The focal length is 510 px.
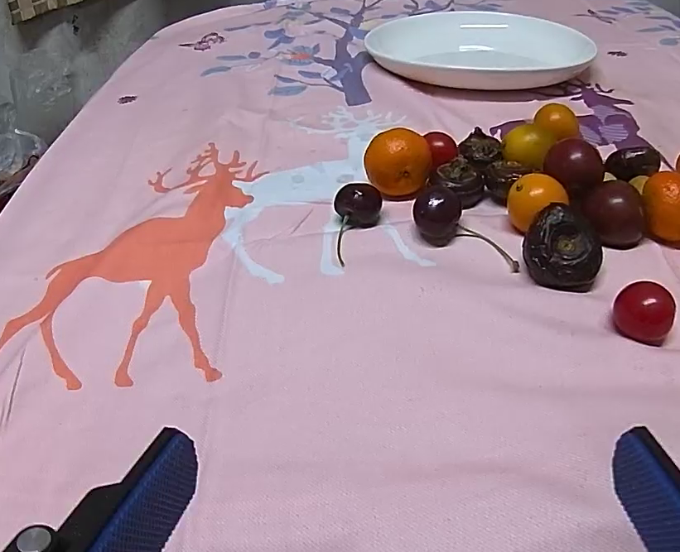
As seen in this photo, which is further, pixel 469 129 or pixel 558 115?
pixel 469 129

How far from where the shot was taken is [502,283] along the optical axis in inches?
10.36

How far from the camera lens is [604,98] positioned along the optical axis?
0.43 m

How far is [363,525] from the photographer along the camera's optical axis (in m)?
0.17

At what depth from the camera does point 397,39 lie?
0.56m

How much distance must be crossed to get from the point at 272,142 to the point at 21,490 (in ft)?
1.06

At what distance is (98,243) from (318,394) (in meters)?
0.22

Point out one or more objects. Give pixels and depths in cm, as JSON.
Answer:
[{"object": "tablecloth", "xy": [328, 410], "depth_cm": 21.8}, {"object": "empty white plate", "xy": [481, 50], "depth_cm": 54.7}, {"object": "red cherry tomato", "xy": [644, 311], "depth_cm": 20.9}]

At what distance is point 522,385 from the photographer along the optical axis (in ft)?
0.69

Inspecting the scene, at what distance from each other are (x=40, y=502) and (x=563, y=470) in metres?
0.23

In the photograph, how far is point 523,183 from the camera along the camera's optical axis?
0.28m

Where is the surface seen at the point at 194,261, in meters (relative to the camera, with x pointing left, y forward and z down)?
(0.092, 0.312, -0.009)

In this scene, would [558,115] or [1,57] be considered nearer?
[558,115]

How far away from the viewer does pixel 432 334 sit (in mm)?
243

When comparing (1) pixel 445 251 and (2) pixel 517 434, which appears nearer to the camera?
(2) pixel 517 434

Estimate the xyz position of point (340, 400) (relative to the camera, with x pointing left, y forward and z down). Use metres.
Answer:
(0.000, 0.221, 0.055)

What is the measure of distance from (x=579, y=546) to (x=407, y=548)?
6.0cm

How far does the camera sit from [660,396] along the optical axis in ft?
0.61
